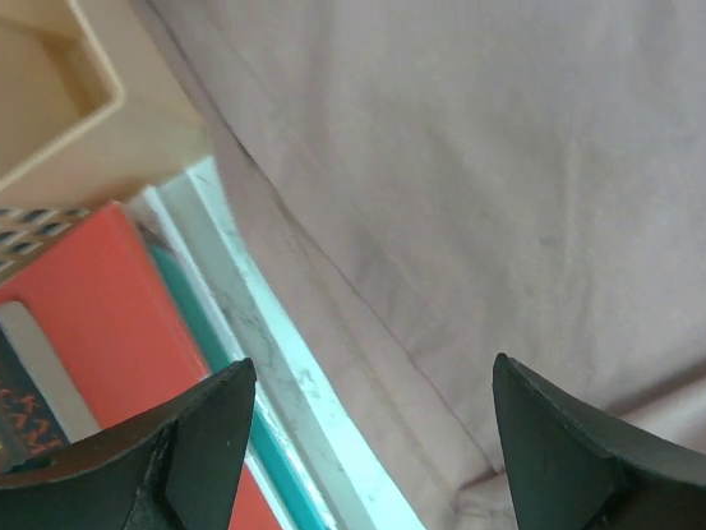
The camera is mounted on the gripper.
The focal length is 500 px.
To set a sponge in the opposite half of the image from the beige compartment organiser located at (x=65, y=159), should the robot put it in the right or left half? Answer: right
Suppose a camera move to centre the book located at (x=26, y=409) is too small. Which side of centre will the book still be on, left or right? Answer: left
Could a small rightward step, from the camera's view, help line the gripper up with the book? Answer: no
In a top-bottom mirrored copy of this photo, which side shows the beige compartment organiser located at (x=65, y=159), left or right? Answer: left
